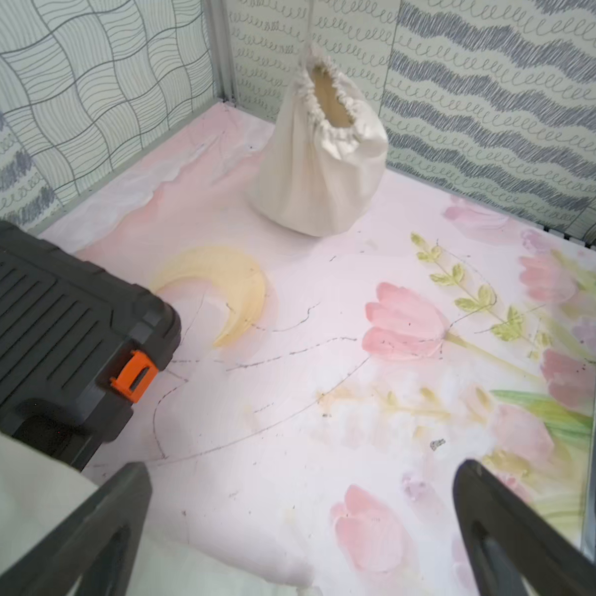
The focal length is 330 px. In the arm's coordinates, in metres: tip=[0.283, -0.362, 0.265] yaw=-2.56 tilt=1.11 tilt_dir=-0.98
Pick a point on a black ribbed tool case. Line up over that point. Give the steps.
Black ribbed tool case: at (50, 342)
Spot straight below the gripper: (307, 532)
Error right in the image ≈ -0.229 m
Error up in the image ≈ 0.129 m
Image right, in the arm's axes = (cos(yaw), sin(yaw)) = (cos(-2.56), sin(-2.56)) = (-0.836, -0.549)
Image up, in the arm's axes = (-sin(yaw), cos(yaw)) = (0.549, -0.836)
Move = error right × image right + error up × image up = -0.229 × (-0.836, -0.549) + 0.129 × (0.549, -0.836) = (0.262, 0.018) m
Goal = tip + move = (0.283, -0.362) + (0.262, 0.018) = (0.545, -0.344) m
Length of the move = √(0.262² + 0.018²) = 0.263 m
Lined up before moving (within 0.02 m)? 0.263 ≥ 0.02, so no
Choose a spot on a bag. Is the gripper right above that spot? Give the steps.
Bag: at (325, 152)
Spot straight below the gripper: (307, 532)
Error right in the image ≈ 0.022 m
Error up in the image ≈ 0.285 m
Image right, in the arm's axes = (cos(yaw), sin(yaw)) = (cos(-2.56), sin(-2.56)) = (-0.836, -0.549)
Image up, in the arm's axes = (-sin(yaw), cos(yaw)) = (0.549, -0.836)
Move = error right × image right + error up × image up = 0.022 × (-0.836, -0.549) + 0.285 × (0.549, -0.836) = (0.138, -0.250) m
Goal = tip + move = (0.283, -0.362) + (0.138, -0.250) = (0.421, -0.612) m
Length of the move = √(0.138² + (-0.250)²) = 0.286 m
Lined up (within 0.02 m)? 0.286 ≥ 0.02, so no
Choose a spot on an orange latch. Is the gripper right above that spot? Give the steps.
Orange latch: at (140, 371)
Spot straight below the gripper: (307, 532)
Error right in the image ≈ -0.157 m
Error up in the image ≈ 0.116 m
Image right, in the arm's axes = (cos(yaw), sin(yaw)) = (cos(-2.56), sin(-2.56)) = (-0.836, -0.549)
Image up, in the arm's axes = (-sin(yaw), cos(yaw)) = (0.549, -0.836)
Move = error right × image right + error up × image up = -0.157 × (-0.836, -0.549) + 0.116 × (0.549, -0.836) = (0.195, -0.011) m
Goal = tip + move = (0.283, -0.362) + (0.195, -0.011) = (0.478, -0.373) m
Length of the move = √(0.195² + (-0.011)²) = 0.195 m
Lined up (within 0.02 m)? 0.195 ≥ 0.02, so no
